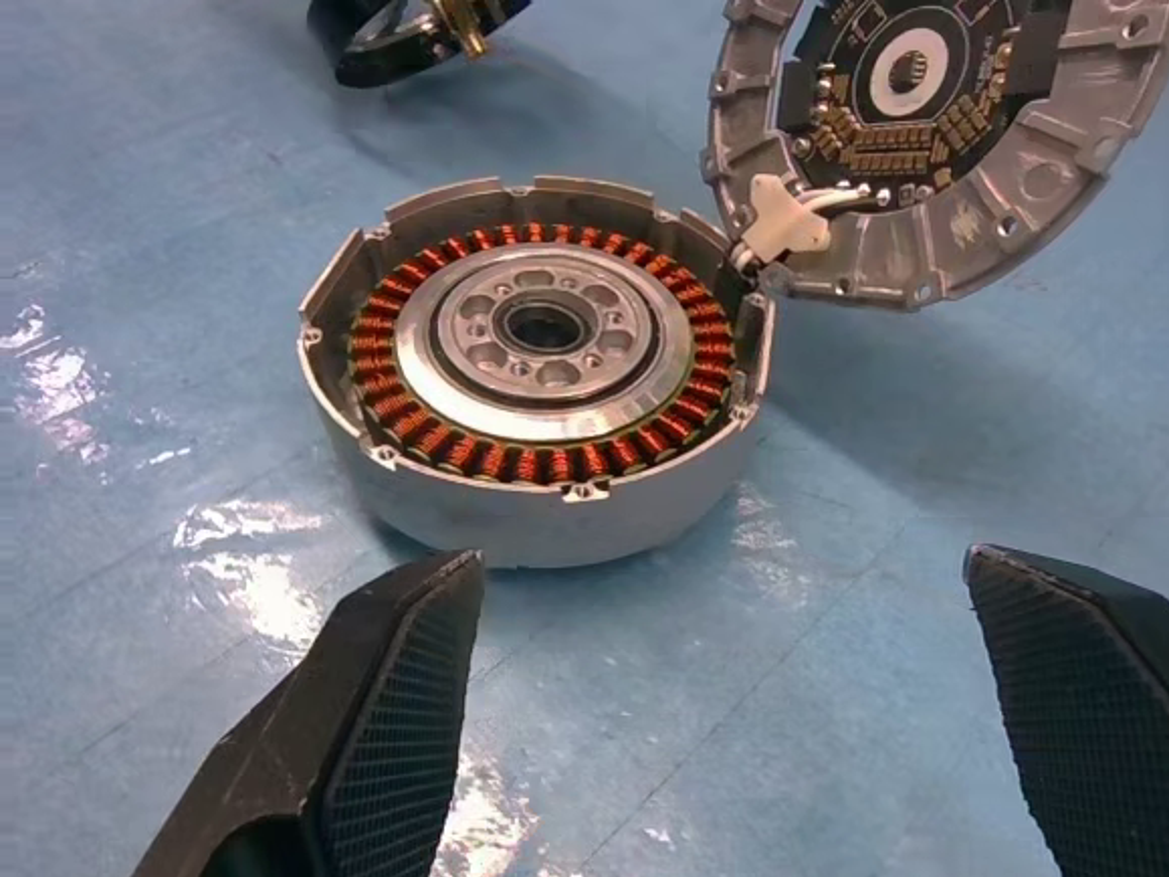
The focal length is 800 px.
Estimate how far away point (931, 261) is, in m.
0.16
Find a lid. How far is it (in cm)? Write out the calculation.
Position in the image: (931, 140)
Opposite edges: (703, 154), (1117, 154)
Apparent size = 1117 - 703 = 414 px
Actual size ≈ 8.6 cm
Depth = focal length × actual size / apparent size = 800 × 8.6 / 414 = 16.6 cm
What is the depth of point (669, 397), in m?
0.16
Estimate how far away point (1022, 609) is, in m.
0.09
